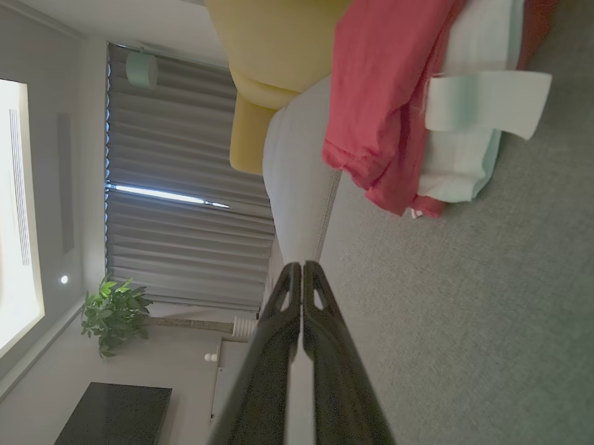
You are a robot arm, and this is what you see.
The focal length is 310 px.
Input: The garment at <391, 93> further away than the spot at pixel <97, 54>?
Output: No
Input: Which sits closer to the camera, the spot at pixel <589, 293> or the spot at pixel <149, 351>, in this frame? Answer in a sentence.
Output: Checking the spot at pixel <589, 293> against the spot at pixel <149, 351>, the one with less depth is the spot at pixel <589, 293>.
Input: Which of the spot at pixel <137, 325> or the spot at pixel <458, 366> is the shorter distance from the camera? Answer in a sentence.
Output: Comparing the spot at pixel <137, 325> with the spot at pixel <458, 366>, the nearer to the camera is the spot at pixel <458, 366>.
Input: I'm wondering how far the garment at <391, 93> is from the spot at pixel <149, 351>. Roughly is fine. Answer in a sentence.
Output: Between the spot at pixel <149, 351> and the garment at <391, 93>, the distance is 12 feet.
Input: What's the camera's distance to the spot at pixel <114, 351>? Roughly is fine. Answer in a sentence.
Output: From the viewpoint of this photo, the spot at pixel <114, 351> is 10 feet away.
